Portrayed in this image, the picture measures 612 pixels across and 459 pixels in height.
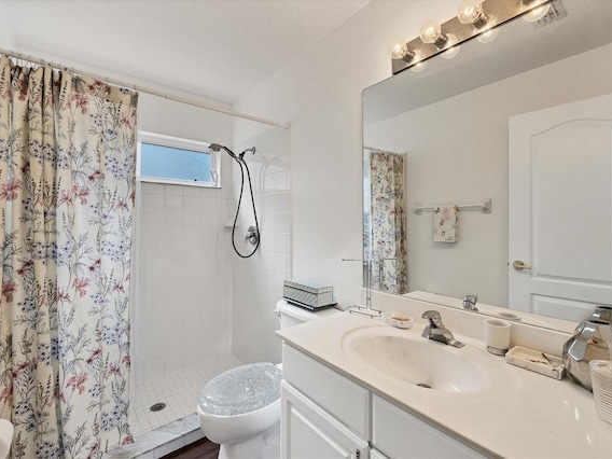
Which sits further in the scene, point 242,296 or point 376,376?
point 242,296

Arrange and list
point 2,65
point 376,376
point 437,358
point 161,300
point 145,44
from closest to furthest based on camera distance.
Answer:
point 376,376 < point 437,358 < point 2,65 < point 145,44 < point 161,300

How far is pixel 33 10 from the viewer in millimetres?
1503

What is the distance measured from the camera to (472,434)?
22.7 inches

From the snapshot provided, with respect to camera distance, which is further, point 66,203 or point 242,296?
point 242,296

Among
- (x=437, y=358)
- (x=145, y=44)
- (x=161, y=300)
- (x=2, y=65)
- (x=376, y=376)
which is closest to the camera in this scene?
(x=376, y=376)

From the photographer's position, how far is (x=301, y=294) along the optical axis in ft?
5.36

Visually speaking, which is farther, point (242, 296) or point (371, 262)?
point (242, 296)

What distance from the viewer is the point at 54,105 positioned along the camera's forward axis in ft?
4.43

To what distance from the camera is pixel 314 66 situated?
1.77 metres

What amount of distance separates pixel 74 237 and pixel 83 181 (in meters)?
0.27

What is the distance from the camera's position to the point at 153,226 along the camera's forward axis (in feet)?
7.68

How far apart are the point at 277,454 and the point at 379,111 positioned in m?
1.74

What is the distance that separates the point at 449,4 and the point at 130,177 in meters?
1.67

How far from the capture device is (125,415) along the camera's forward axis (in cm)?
152

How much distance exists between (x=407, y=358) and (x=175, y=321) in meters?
2.05

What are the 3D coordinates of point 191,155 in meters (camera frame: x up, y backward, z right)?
(0.66, -2.55, -1.02)

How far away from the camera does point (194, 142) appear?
8.16ft

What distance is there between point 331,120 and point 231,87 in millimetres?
1202

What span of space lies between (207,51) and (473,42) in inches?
61.6

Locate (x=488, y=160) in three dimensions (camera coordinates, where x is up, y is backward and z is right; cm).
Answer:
(26, -106, 68)

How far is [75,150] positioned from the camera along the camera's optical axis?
1.37 m

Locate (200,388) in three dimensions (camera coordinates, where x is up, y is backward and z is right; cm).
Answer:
(-122, -220, -80)
